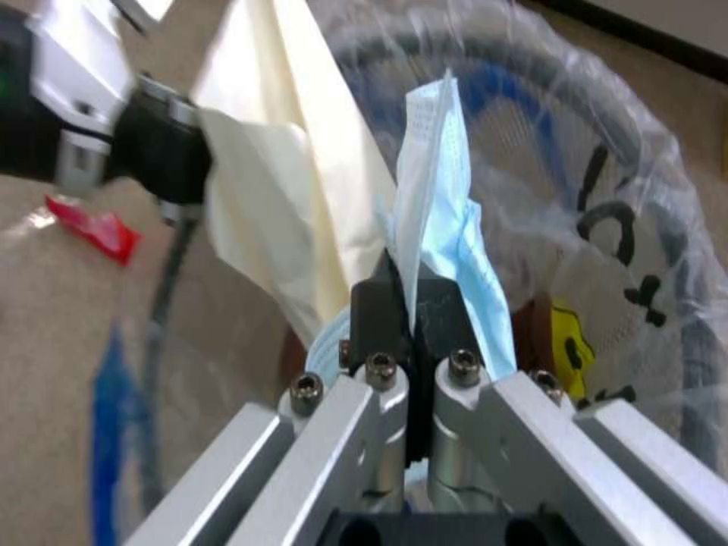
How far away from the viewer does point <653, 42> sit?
About 122.6 cm from the camera.
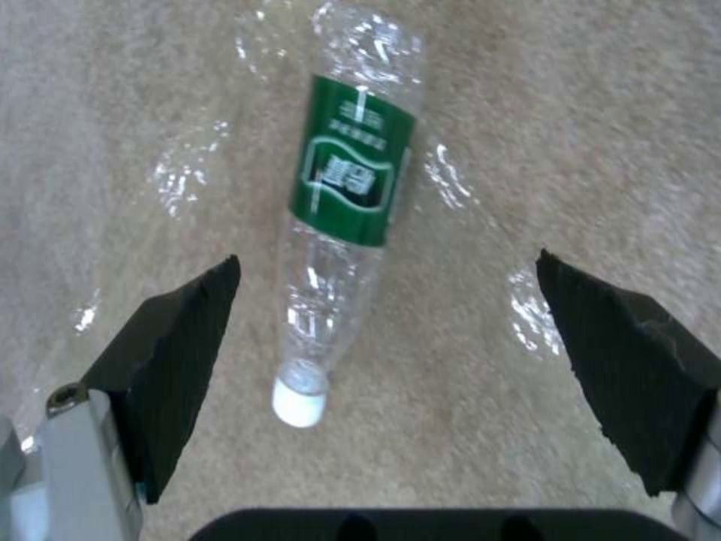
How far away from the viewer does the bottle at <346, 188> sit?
About 18.6 cm from the camera.
